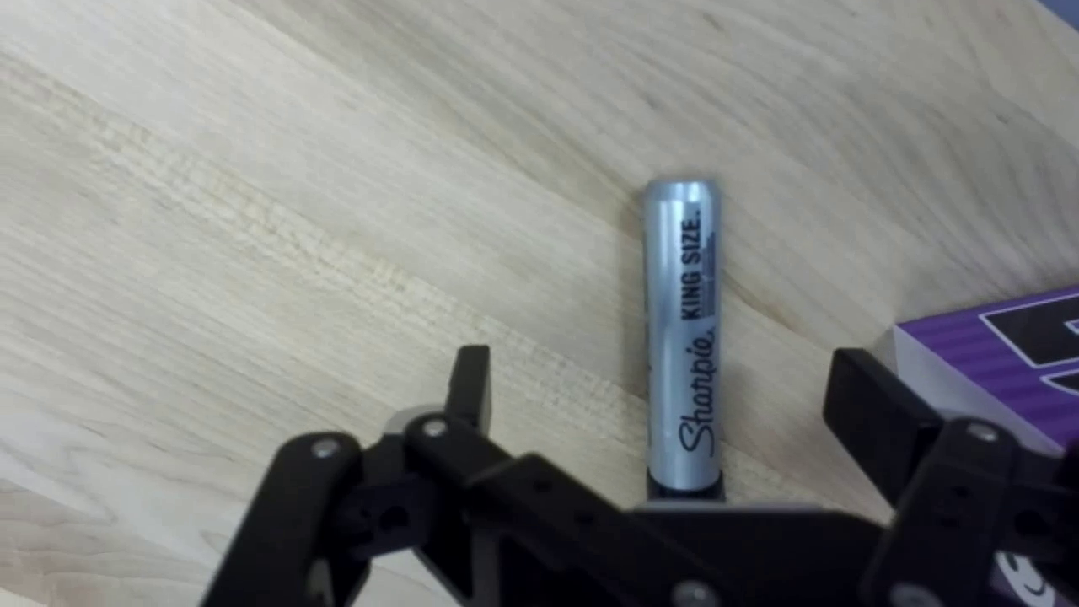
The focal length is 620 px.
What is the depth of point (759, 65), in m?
0.168
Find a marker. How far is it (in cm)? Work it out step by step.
Location: (679, 201)
Edge pixels: (648, 340), (718, 339)
Apparent size = sqrt((718 - 648)^2 + (340 - 339)^2) = 70 px
True size ≈ 1.9 cm
Depth = focal length * true size / apparent size = 620 * 1.9 / 70 = 16.8 cm
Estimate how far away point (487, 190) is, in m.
0.175
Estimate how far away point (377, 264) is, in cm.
18.1
